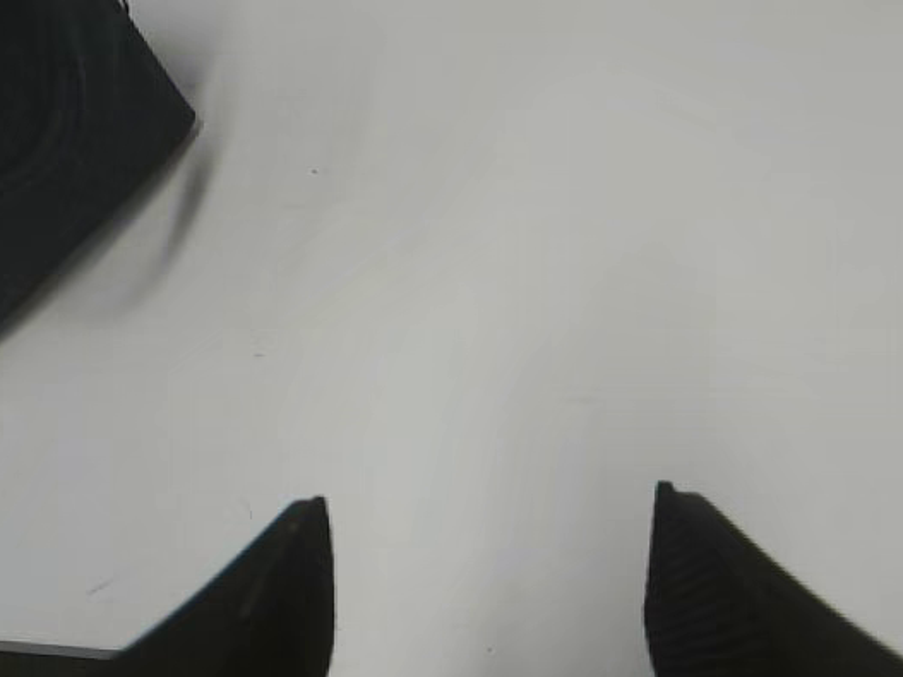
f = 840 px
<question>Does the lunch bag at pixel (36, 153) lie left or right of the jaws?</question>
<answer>Left</answer>
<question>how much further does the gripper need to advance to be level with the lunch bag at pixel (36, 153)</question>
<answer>28.6 centimetres</answer>
